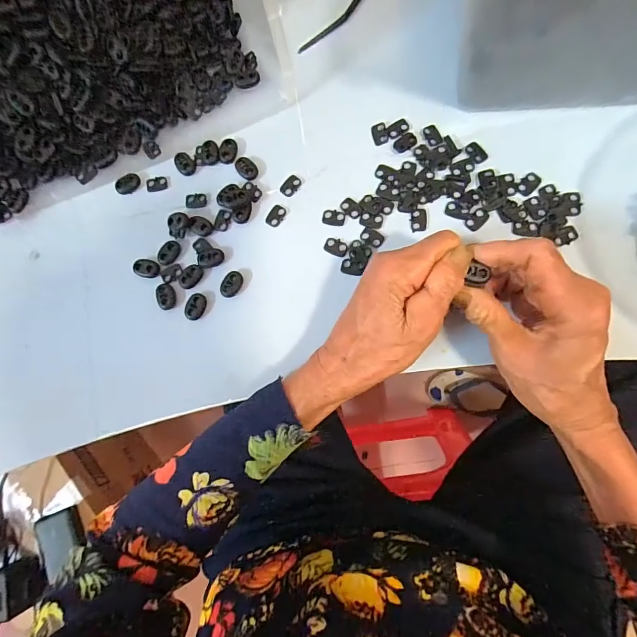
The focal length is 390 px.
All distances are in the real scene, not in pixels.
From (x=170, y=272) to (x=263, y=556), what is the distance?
0.27m

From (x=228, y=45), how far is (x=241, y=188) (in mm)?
132

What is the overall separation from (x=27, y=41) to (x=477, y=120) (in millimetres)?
359

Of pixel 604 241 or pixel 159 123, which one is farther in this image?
pixel 159 123

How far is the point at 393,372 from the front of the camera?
0.790 feet

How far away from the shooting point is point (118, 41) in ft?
1.05

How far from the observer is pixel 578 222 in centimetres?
29.2

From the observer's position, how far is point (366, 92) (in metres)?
0.33

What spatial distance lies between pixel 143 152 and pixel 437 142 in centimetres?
24.6

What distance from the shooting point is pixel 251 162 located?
33.2 centimetres

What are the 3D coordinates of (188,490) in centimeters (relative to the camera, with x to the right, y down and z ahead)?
(-8.7, 11.5, 26.2)

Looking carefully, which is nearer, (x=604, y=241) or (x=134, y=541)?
(x=134, y=541)

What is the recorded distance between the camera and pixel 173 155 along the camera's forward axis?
1.105 ft

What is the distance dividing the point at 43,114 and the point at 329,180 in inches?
9.48

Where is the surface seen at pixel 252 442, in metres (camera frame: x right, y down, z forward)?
(-0.044, 0.082, 0.259)

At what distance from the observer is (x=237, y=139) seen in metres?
0.34

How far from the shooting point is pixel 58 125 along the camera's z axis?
12.89 inches

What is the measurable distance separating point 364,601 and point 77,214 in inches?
15.20

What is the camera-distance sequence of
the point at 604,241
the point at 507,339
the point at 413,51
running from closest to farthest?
the point at 507,339 → the point at 604,241 → the point at 413,51

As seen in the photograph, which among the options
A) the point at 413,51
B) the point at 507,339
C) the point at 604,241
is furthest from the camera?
the point at 413,51

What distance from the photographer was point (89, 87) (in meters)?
0.32

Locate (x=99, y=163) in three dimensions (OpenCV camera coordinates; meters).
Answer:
(-0.187, -0.132, 0.334)
